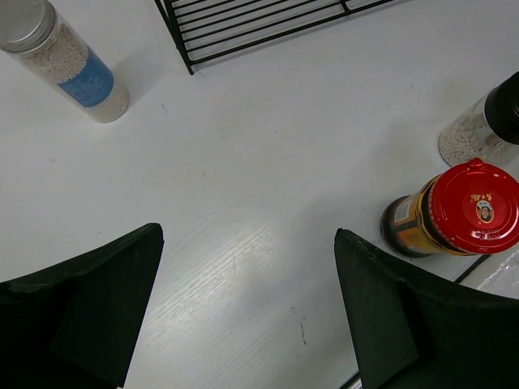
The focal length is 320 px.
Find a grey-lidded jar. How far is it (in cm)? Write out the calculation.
Location: (70, 68)
Opposite edges: (43, 81), (78, 35)
Span in pixels = √((78 − 43)² + (81 − 35)²) = 58 px
True span ≈ 5.7 cm
Depth = focal length × true span ÷ span in pixels = 320 × 5.7 ÷ 58 = 31.4 cm
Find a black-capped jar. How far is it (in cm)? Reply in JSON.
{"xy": [478, 131], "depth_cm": 29.8}
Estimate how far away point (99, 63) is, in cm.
34.0
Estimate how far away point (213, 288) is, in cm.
34.9
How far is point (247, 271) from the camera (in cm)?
35.1
